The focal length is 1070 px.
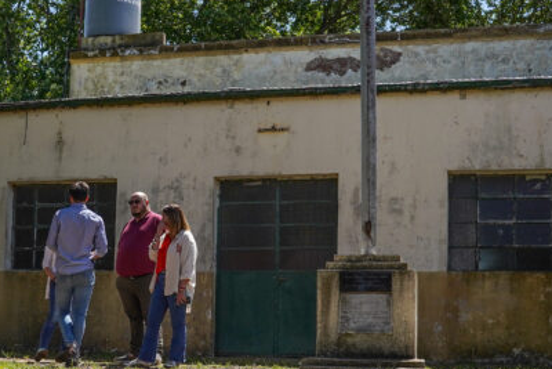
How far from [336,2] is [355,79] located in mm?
16655

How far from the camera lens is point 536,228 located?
14470 mm

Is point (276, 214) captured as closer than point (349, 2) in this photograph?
Yes

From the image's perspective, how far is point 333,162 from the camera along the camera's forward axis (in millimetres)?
14848

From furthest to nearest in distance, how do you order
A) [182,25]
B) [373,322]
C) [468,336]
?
[182,25], [468,336], [373,322]

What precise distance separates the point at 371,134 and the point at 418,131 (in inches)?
124

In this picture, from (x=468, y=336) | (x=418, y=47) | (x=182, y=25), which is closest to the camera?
(x=468, y=336)

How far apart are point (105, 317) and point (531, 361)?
571cm

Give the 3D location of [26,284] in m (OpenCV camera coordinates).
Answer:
(-3.67, 1.46, 15.45)

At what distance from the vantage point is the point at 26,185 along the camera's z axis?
52.1 feet

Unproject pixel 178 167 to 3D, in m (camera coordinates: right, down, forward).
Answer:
(-1.39, -0.24, 15.32)

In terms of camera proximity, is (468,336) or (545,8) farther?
(545,8)

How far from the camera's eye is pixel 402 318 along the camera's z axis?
11144mm

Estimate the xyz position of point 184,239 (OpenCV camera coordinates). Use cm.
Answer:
(-91, 55, 1060)

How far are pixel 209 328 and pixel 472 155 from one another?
4.21m

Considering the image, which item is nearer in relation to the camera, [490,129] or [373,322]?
[373,322]

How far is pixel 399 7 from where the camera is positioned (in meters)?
34.3

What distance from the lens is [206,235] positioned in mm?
15015

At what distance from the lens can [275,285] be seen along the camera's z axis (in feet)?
48.7

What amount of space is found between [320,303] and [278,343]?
3478 mm

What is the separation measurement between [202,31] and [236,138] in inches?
715

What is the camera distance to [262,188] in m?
15.2

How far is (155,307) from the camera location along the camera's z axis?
1083 cm
